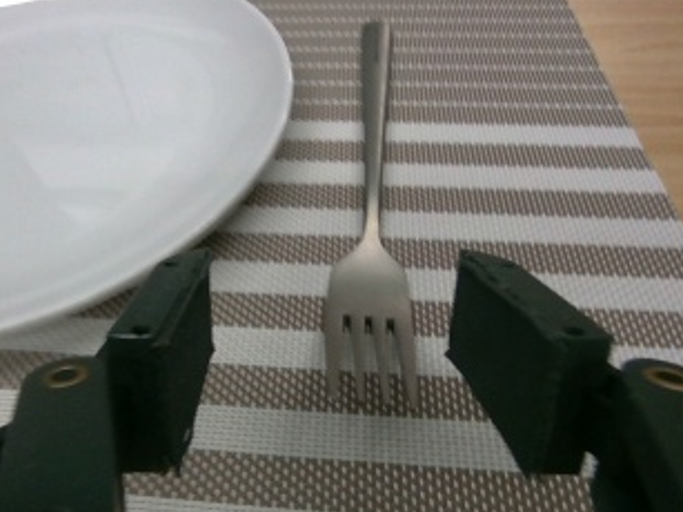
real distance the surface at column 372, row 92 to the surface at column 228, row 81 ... 5.7 centimetres
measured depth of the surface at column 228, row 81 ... 18.5 centimetres
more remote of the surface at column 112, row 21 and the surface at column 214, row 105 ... the surface at column 112, row 21
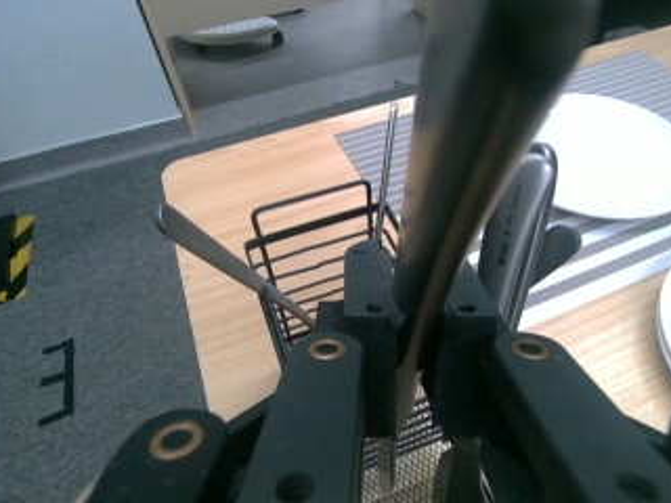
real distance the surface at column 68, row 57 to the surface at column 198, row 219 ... 117.3 centimetres
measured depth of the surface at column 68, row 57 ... 130.1 centimetres
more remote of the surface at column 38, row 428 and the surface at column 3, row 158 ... the surface at column 3, row 158
